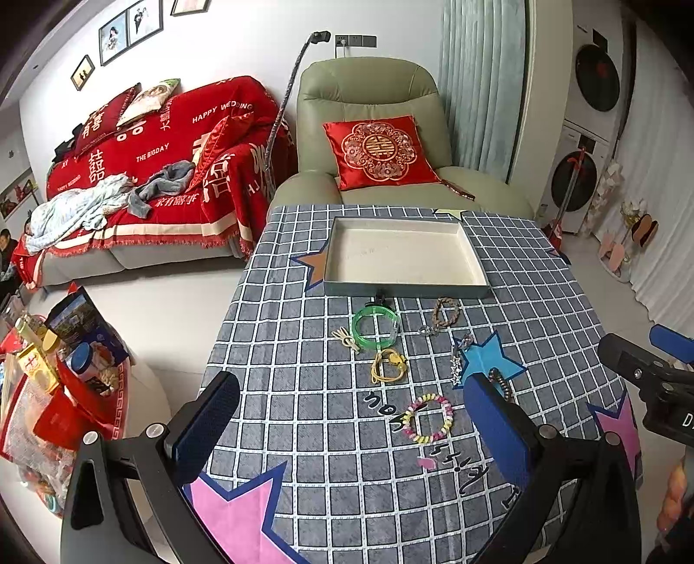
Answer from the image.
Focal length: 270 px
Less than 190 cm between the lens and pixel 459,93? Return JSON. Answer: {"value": true}
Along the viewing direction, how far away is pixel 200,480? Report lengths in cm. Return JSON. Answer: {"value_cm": 24.9}
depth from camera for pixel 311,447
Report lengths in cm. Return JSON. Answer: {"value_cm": 29.4}
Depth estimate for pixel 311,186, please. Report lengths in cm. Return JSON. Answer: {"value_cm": 90.0}
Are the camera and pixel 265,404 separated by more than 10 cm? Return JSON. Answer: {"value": true}
